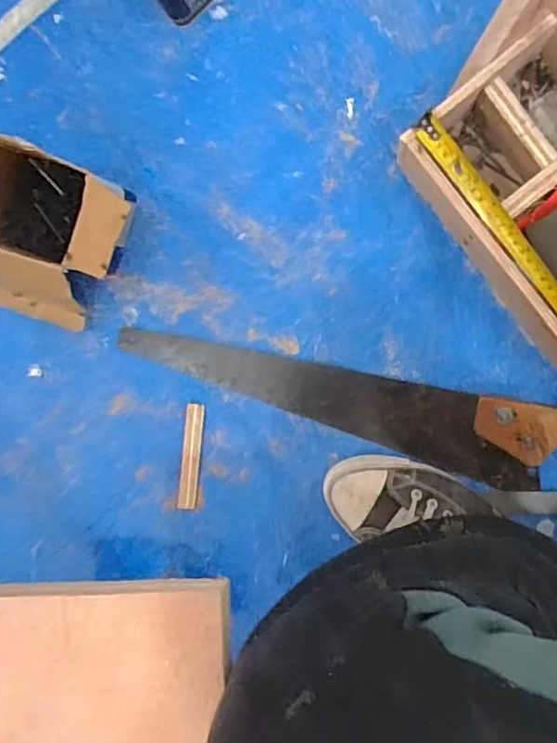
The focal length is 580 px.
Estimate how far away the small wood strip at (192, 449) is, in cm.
66.1
